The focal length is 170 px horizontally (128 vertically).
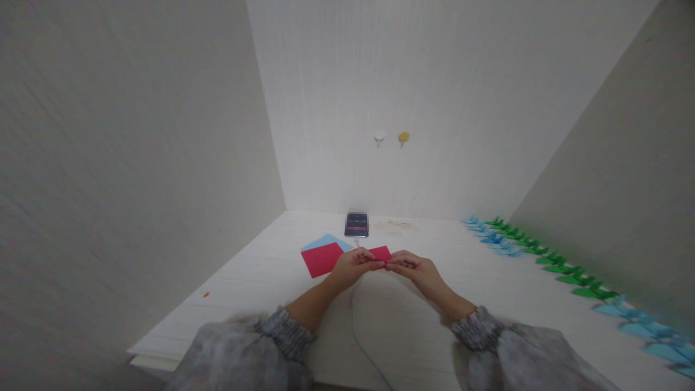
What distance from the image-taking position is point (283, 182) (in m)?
0.635

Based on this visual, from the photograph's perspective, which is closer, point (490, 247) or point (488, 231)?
point (490, 247)

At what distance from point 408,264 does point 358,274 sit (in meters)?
0.108

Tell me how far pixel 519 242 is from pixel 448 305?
437mm

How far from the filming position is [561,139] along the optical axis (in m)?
0.460

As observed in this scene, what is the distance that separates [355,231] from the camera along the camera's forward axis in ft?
1.781

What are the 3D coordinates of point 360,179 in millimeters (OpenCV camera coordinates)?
(41, -67, 597)

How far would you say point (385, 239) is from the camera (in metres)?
0.523

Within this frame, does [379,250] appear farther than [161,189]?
No

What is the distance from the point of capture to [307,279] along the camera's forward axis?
37.2cm

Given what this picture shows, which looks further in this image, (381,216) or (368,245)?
(381,216)

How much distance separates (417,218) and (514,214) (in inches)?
13.15

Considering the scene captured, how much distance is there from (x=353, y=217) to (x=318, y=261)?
0.244 m

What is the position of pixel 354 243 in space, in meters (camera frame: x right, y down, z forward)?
(0.018, 0.191, 0.491)

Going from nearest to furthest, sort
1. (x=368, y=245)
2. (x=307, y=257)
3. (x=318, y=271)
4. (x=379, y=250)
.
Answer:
(x=379, y=250), (x=318, y=271), (x=307, y=257), (x=368, y=245)

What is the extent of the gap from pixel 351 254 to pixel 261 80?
0.628m

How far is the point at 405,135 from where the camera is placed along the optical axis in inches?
19.49

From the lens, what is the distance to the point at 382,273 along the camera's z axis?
37.7 cm

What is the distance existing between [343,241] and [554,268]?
54.5 centimetres

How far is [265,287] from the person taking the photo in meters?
0.346

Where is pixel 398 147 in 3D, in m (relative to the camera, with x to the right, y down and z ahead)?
(0.153, -0.188, 0.519)

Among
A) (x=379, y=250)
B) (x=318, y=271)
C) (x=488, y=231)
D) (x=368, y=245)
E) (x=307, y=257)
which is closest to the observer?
(x=379, y=250)

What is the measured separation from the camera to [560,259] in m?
0.433
